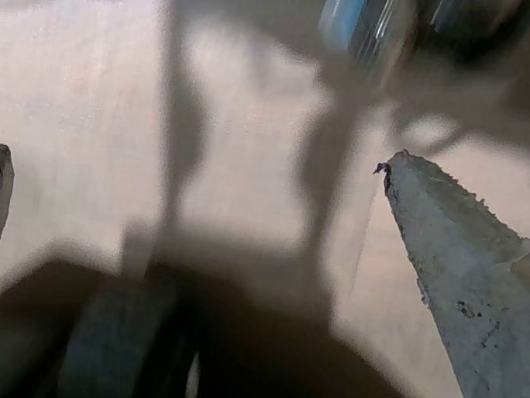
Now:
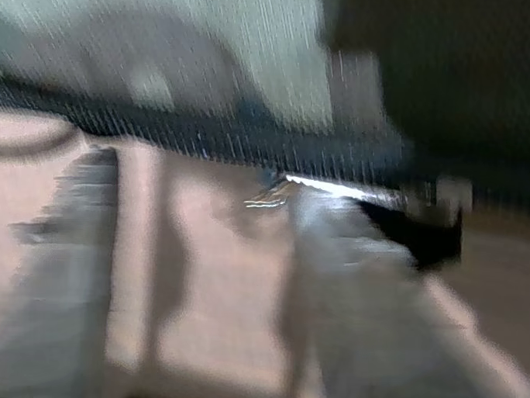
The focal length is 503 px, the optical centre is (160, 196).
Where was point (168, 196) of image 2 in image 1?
[181, 41]
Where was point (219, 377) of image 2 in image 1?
[241, 230]
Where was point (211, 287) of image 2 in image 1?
[230, 138]
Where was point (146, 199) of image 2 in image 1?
[159, 47]
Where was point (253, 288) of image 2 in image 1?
[275, 136]
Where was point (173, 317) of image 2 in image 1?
[194, 173]
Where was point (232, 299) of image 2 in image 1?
[252, 149]
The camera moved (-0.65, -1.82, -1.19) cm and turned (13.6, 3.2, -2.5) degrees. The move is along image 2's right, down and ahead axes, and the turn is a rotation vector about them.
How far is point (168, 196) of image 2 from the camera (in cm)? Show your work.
Match in image 1: (181, 41)
Lens distortion: small
Without the rotation = (181, 41) rotated by (-13.6, -3.2, 2.5) degrees = (156, 165)
Disparity in y = 165 − 196 = -31 px
Pixels from centre = 165 − 196 = -31 px
Depth = (focal length × move down − pixels from centre × move ahead) / disparity = (503 × (-1.82) − (-31) × (-1.19)) / (-31) = (-915.46 − 36.89) / (-31) = -952.35 / (-31) = 30.7 cm
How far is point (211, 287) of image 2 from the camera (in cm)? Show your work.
Match in image 1: (230, 138)
Lens distortion: small
Without the rotation = (230, 138) rotated by (-13.6, -3.2, 2.5) degrees = (201, 260)
Disparity in y = 260 − 287 = -27 px
Pixels from centre = 260 − 196 = 64 px
Depth = (focal length × move down − pixels from centre × move ahead) / disparity = (503 × (-1.82) − 64 × (-1.19)) / (-27) = (-915.46 − (-76.16)) / (-27) = -839.3 / (-27) = 31.1 cm
